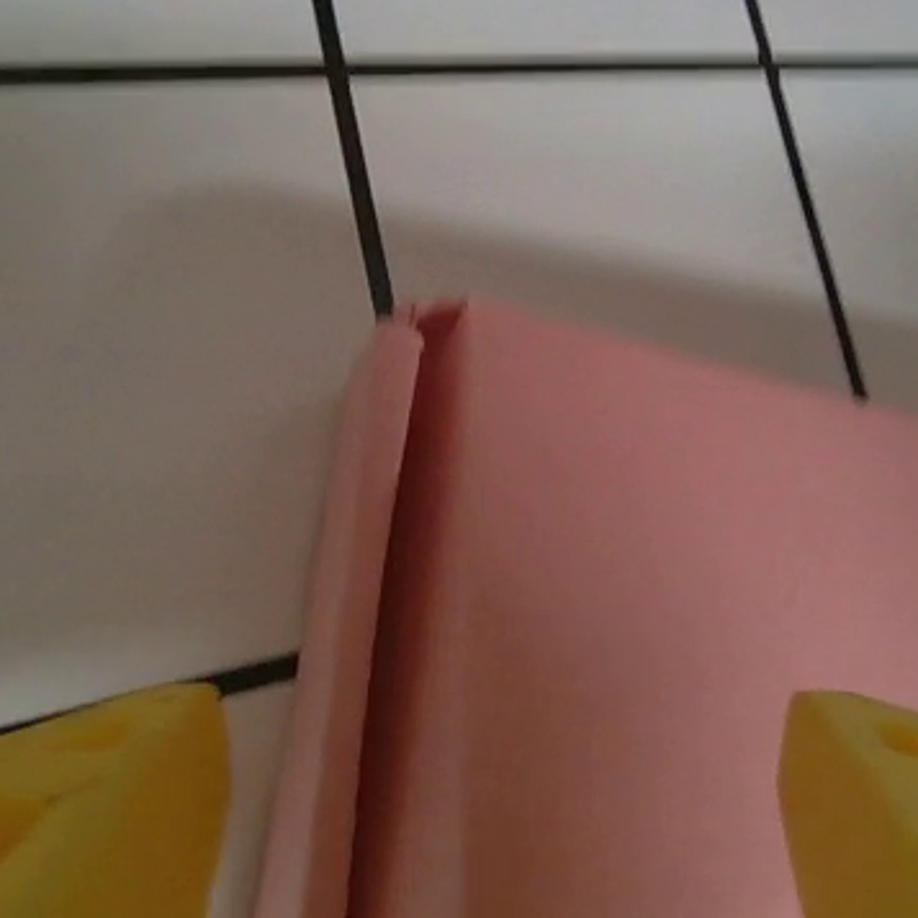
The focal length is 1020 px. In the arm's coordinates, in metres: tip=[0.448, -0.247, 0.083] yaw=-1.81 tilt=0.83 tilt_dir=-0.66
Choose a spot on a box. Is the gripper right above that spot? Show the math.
Box: pixel (752, 621)
Where the gripper would land: (318, 708)
Offset right in the picture ~ 0.050 m
Offset up in the picture ~ 0.012 m
Picture right, in the arm's axes = (cos(yaw), sin(yaw)) = (cos(-1.81), sin(-1.81)) = (-0.237, -0.972)
Picture up, in the arm's axes = (-sin(yaw), cos(yaw)) = (0.972, -0.237)
Move = offset right * picture right + offset up * picture up = 0.050 * (-0.237, -0.972) + 0.012 * (0.972, -0.237) = (0.000, -0.051) m
New position = tip + move = (0.448, -0.247) + (0.000, -0.051) = (0.448, -0.298) m
Distance to move = sqrt(0.000**2 + (-0.051)**2) = 0.051 m
Lined up (within 0.02 m)? 0.051 >= 0.02, so no
